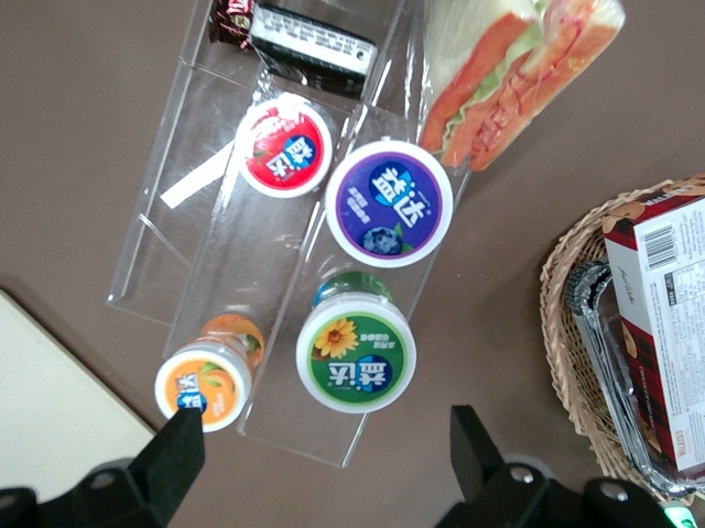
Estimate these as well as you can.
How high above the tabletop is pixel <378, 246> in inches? 9.1 in
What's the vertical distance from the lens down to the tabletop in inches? 16.2 in
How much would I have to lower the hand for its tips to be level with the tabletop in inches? 10.6 in
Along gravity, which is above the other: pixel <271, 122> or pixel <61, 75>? Pixel <271, 122>
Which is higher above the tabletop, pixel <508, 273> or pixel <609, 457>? Pixel <609, 457>
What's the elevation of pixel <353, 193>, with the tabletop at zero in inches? 9.1 in
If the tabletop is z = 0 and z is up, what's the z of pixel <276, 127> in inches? 6.6 in
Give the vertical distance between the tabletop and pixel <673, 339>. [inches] 4.4 in
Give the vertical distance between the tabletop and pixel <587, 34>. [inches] 9.7 in
